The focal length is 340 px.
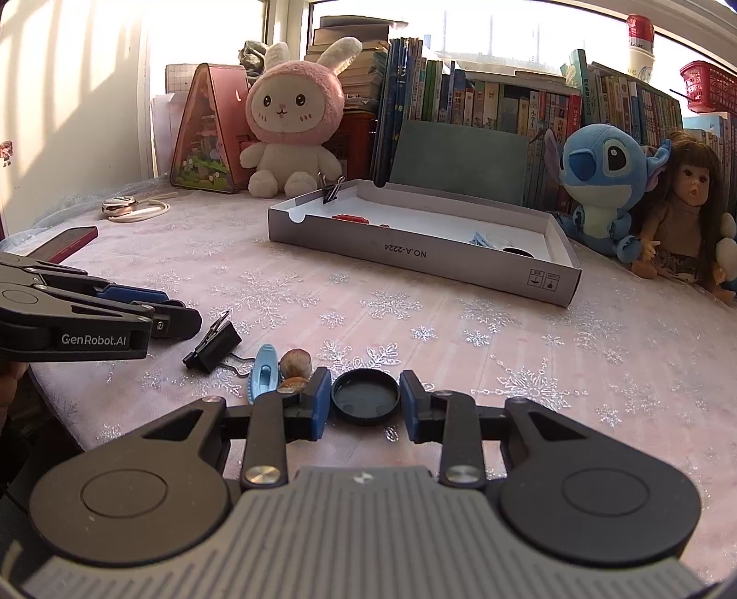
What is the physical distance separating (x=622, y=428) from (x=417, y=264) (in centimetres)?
20.8

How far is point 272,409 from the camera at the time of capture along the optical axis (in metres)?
0.09

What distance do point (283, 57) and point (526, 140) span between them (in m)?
0.44

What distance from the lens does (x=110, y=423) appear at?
0.432ft

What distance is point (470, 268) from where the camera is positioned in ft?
0.91

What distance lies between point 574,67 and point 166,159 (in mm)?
817

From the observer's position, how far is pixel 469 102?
20.10 inches

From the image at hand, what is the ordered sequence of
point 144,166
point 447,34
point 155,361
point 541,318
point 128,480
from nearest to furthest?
point 128,480 → point 155,361 → point 541,318 → point 144,166 → point 447,34

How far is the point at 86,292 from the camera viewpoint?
0.546ft

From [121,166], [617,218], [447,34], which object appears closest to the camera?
[617,218]

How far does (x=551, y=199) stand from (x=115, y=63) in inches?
32.57

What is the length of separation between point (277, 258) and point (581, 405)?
0.27 metres

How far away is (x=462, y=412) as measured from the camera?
83mm

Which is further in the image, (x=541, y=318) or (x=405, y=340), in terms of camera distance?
(x=541, y=318)

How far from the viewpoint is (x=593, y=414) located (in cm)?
15.5

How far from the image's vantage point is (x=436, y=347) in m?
0.21

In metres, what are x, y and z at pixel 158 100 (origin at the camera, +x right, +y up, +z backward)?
(-0.427, 0.399, -0.531)

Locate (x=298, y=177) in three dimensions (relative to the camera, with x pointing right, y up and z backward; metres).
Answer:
(-0.102, 0.177, -0.498)

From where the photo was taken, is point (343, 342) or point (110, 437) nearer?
point (110, 437)

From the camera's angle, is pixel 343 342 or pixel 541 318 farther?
pixel 541 318

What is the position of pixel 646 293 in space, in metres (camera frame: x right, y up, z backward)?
(0.322, 0.000, -0.296)

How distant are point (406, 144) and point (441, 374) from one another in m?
0.45

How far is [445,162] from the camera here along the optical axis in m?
0.51
